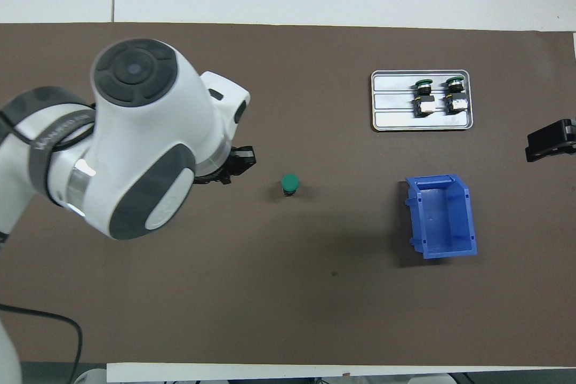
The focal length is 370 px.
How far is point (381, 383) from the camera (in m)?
1.100
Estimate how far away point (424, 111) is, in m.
0.850
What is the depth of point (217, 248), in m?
0.842
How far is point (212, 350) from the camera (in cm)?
81.7
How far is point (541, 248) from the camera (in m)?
0.845
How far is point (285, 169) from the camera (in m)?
0.858
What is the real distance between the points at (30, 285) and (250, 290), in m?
0.497
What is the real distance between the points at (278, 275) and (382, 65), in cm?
56.0
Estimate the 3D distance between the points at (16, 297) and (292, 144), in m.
0.717
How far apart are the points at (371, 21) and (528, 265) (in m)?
0.684
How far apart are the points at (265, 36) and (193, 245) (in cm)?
52.8
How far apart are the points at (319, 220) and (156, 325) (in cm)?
43.9
